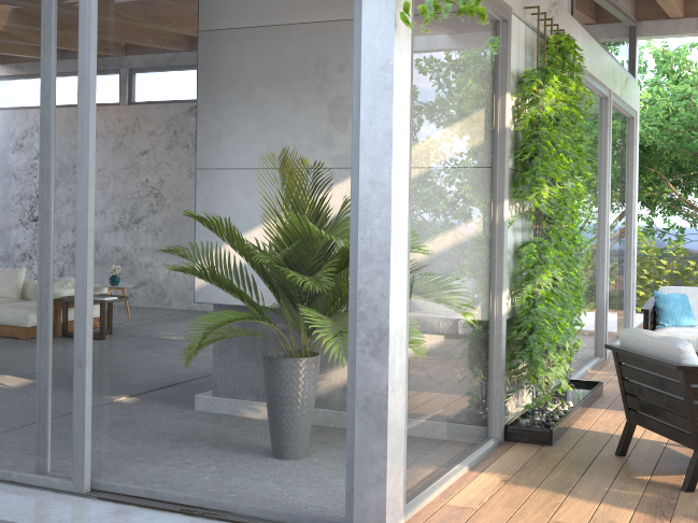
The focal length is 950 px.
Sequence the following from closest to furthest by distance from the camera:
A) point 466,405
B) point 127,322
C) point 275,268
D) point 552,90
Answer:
point 275,268, point 127,322, point 466,405, point 552,90

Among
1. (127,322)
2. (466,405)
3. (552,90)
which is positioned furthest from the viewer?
(552,90)

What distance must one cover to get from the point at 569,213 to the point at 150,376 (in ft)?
10.6

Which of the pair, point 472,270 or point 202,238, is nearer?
point 202,238

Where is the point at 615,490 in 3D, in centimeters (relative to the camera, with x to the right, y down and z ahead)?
(135, 116, 493)

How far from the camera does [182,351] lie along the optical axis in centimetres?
457

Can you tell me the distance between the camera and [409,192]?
13.9 ft

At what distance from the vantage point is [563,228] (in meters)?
6.94

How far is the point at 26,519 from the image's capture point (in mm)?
4348

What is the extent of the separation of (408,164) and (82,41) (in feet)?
5.80

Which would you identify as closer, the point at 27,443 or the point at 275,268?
the point at 275,268

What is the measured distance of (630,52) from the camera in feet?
36.2

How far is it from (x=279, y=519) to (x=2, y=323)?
1.78 metres

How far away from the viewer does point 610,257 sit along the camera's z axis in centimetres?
997

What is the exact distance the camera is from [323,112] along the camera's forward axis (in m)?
4.23

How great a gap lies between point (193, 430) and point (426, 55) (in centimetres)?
211

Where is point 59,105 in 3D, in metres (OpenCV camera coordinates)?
(-1.45, -0.78, 4.72)

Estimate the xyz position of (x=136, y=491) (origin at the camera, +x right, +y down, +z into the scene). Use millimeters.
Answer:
(-1043, 1123, 4697)

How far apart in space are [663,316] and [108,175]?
5.86 meters

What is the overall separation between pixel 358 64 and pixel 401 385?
142cm

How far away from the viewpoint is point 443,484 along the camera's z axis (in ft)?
15.9

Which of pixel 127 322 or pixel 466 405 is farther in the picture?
pixel 466 405

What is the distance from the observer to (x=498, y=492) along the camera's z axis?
15.9 ft
